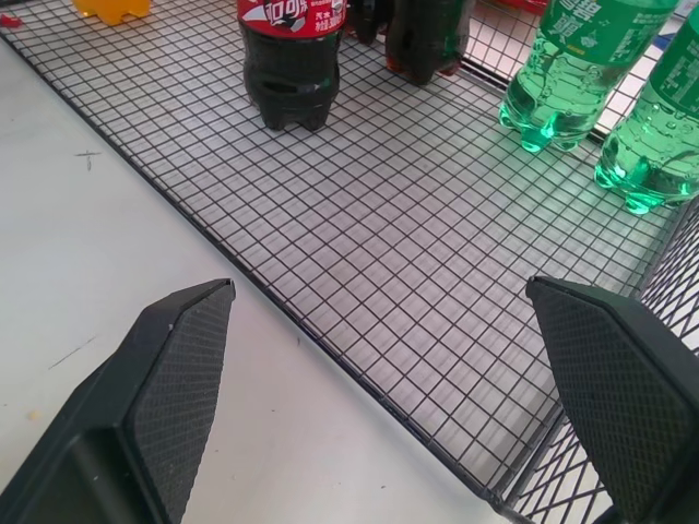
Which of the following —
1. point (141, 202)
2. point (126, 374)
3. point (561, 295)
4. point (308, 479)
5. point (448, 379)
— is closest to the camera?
point (126, 374)

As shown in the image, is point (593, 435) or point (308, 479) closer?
point (593, 435)

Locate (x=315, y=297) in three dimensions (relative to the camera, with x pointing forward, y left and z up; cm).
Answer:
(22.1, 1.5, -1.9)

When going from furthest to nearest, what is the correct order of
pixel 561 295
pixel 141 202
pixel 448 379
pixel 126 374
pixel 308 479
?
pixel 141 202
pixel 448 379
pixel 308 479
pixel 561 295
pixel 126 374

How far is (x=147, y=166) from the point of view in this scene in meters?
0.263

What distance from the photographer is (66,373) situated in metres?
0.182

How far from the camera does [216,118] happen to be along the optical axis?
29.9cm

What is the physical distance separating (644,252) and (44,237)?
0.346 meters

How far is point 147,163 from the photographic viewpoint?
26.4 centimetres

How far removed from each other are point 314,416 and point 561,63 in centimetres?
23.8

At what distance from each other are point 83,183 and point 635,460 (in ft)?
0.918

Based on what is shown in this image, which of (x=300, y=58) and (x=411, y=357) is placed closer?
(x=411, y=357)

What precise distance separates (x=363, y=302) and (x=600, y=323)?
0.153 meters

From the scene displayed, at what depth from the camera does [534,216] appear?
274 millimetres

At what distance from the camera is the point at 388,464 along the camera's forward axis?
0.176m

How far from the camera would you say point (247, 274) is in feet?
0.734

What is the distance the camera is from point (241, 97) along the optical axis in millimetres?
318

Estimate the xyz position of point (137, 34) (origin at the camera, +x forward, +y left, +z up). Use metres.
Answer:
(0.355, 0.173, 0.189)

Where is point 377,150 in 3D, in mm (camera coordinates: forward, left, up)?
(297, -22, 76)

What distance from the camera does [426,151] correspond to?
0.991 feet

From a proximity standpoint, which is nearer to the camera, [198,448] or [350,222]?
[198,448]

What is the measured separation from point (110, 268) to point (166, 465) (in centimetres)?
18.3

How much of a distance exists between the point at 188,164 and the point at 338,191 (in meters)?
0.095
